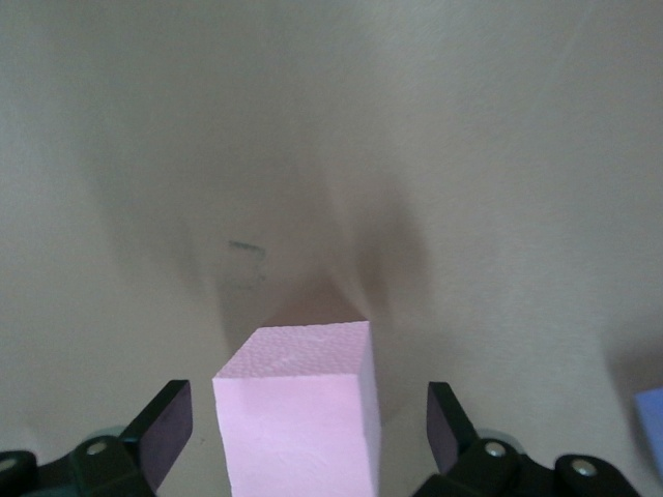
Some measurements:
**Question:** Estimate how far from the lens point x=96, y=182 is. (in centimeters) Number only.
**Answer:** 21.3

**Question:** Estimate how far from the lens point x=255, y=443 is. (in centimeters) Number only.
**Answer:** 15.2

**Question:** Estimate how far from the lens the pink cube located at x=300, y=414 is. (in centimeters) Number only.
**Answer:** 14.7

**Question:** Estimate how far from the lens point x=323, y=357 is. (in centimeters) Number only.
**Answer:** 16.2

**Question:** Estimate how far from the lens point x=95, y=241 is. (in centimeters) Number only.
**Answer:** 21.9

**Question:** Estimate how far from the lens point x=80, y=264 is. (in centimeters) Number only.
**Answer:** 22.3

